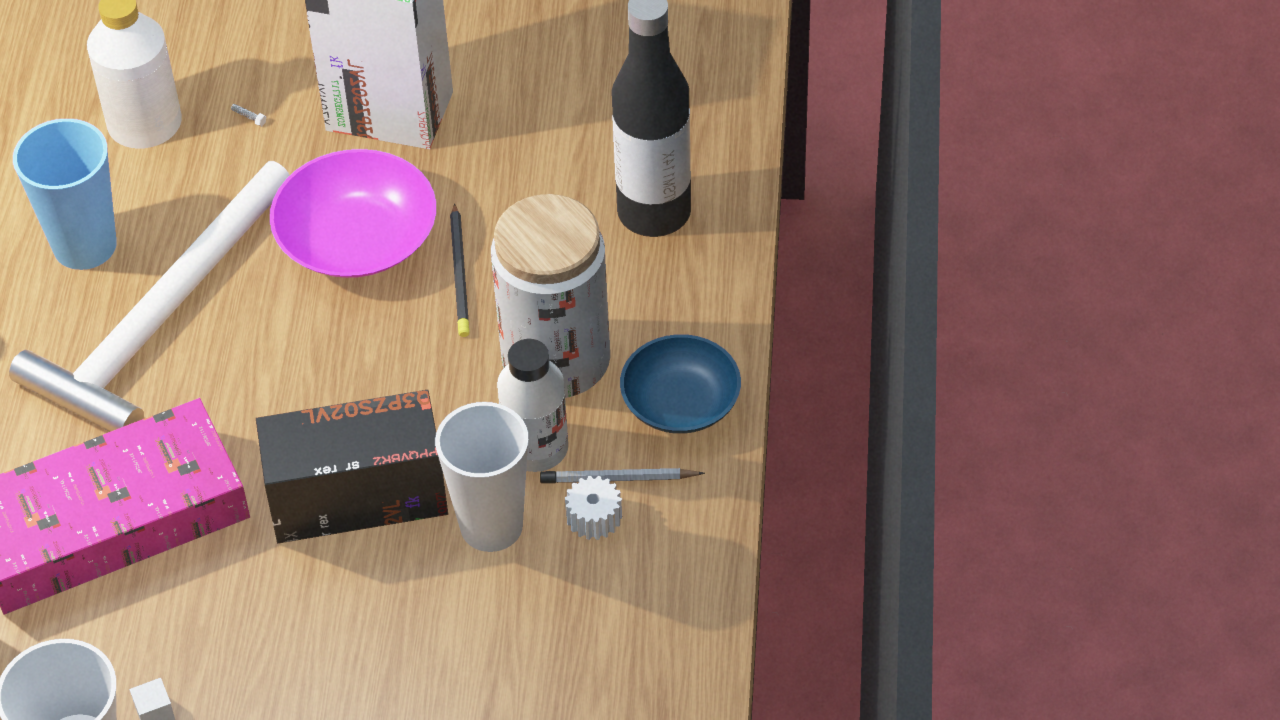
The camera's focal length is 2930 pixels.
[INFO] the pencil at 617,475 observed depth: 7 feet
[INFO] the surface at 439,565 observed depth: 7 feet
[INFO] the hammer at 145,316 observed depth: 7 feet
[INFO] the jar at 553,285 observed depth: 7 feet
[INFO] the surface at 311,269 observed depth: 8 feet
[INFO] the bottle at 133,76 observed depth: 8 feet
[INFO] the surface at 450,81 observed depth: 8 feet
[INFO] the surface at 1212,495 vs the surface at 21,167 closest: The surface at 21,167
